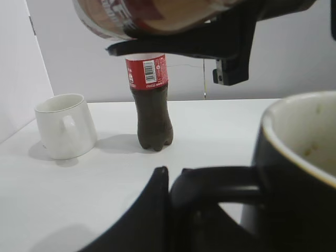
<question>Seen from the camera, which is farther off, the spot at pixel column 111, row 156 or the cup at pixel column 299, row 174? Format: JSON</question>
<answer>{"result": "spot at pixel column 111, row 156"}</answer>
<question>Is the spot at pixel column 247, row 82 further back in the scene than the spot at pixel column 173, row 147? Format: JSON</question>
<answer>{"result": true}</answer>
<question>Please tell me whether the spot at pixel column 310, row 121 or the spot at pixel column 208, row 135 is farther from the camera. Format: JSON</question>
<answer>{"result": "spot at pixel column 208, row 135"}</answer>
